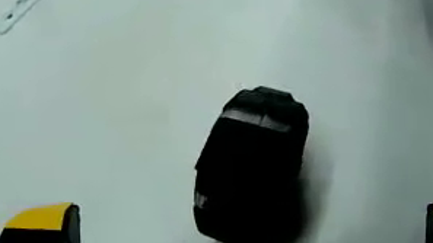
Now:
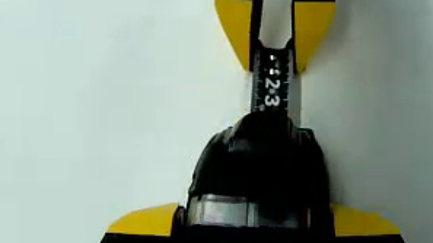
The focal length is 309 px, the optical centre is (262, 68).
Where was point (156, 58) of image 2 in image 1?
[207, 68]
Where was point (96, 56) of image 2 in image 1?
[161, 53]
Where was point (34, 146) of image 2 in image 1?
[87, 99]
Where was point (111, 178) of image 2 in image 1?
[147, 136]
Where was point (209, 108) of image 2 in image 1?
hidden
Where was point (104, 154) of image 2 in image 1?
[146, 119]
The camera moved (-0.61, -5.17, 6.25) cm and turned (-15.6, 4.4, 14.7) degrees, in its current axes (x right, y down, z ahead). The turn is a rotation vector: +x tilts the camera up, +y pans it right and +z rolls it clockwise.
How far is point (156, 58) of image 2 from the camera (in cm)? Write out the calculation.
Match in image 1: (207, 68)
Lens distortion: too large to triangulate
Depth by eye ≈ 20.1 cm
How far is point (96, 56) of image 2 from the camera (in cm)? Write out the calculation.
Match in image 1: (161, 53)
Lens distortion: too large to triangulate
Depth by eye ≈ 20.4 cm
